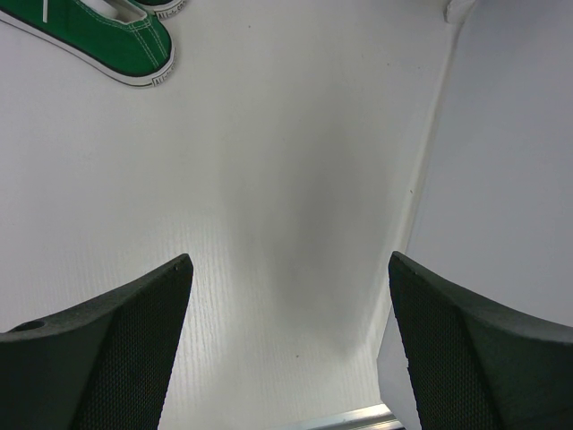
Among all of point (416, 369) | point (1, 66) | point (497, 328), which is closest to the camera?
point (497, 328)

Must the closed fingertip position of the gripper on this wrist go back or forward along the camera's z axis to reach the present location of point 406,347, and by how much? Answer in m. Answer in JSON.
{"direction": "back", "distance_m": 0.026}

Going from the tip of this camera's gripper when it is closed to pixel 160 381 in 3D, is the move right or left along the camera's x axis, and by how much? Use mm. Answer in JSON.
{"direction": "left", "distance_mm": 41}

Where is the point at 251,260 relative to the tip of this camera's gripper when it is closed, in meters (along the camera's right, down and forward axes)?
(-0.037, 0.023, 0.185)

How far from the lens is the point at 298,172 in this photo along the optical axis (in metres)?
0.347

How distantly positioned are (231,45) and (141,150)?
136 millimetres

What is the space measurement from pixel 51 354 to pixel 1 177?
33.3 centimetres

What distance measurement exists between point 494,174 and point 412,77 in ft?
0.451

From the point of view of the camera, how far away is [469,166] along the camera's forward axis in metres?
0.374

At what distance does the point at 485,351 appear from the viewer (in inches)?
2.87

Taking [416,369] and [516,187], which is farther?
[516,187]

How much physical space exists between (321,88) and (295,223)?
0.461 ft

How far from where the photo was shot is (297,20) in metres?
0.357

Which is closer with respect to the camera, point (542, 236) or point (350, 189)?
point (350, 189)

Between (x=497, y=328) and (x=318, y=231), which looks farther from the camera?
(x=318, y=231)

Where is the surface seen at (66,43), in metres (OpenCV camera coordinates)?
(-0.200, -0.154, 0.309)

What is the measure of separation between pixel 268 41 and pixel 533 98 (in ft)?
0.982

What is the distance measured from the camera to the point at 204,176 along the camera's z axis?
0.334 meters

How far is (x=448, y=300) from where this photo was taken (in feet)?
0.302

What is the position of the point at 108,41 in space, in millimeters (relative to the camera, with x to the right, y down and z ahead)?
(-152, -145, 288)

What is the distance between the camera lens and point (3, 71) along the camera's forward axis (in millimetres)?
316

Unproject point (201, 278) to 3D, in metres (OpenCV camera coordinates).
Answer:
(-0.084, 0.058, 0.327)

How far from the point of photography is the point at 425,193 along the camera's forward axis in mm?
364

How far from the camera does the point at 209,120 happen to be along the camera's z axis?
338 millimetres

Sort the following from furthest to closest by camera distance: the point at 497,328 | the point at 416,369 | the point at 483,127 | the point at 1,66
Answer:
1. the point at 483,127
2. the point at 1,66
3. the point at 416,369
4. the point at 497,328

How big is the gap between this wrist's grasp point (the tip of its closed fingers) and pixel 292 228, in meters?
0.193

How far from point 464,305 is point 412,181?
0.959 feet
